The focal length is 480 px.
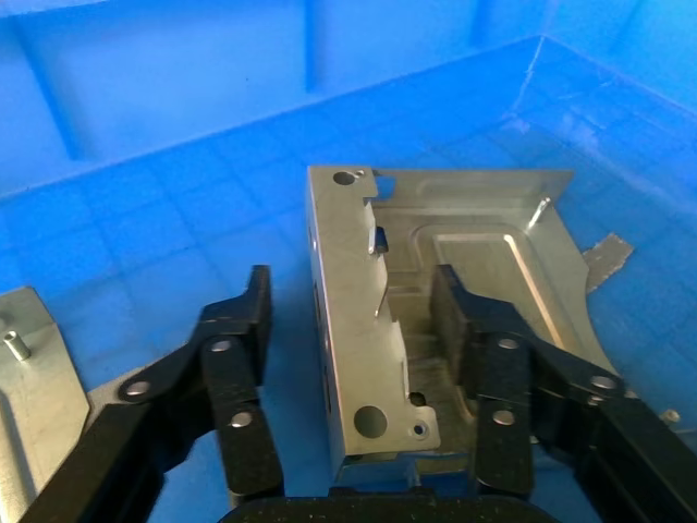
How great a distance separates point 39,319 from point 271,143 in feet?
0.504

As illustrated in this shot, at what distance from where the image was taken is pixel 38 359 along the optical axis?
0.174 m

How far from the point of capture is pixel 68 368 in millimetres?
173

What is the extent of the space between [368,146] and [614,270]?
145 mm

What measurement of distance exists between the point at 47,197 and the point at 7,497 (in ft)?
0.479

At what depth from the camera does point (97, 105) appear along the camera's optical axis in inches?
8.81

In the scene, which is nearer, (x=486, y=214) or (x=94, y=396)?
(x=94, y=396)

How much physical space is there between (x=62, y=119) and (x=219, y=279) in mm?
111

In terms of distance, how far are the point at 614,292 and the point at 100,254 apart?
24.0 centimetres

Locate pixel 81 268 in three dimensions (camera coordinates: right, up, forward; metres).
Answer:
(-0.120, -0.003, 0.204)

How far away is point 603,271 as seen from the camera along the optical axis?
0.236 metres

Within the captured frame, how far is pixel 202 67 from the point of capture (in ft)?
0.792

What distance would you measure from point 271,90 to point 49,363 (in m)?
0.187

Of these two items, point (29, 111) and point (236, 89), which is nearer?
point (29, 111)

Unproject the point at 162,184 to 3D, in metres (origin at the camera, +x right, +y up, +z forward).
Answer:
(-0.098, 0.040, 0.244)

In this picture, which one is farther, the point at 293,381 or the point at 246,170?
the point at 246,170

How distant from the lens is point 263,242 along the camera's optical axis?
0.225 metres

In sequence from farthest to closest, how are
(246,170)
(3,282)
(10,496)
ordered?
(246,170) > (3,282) > (10,496)

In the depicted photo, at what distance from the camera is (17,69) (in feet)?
0.635

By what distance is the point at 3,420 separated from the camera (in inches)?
6.18

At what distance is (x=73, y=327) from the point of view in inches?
7.29

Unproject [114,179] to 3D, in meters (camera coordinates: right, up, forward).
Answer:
(-0.124, 0.043, 0.243)

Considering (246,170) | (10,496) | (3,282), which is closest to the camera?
(10,496)
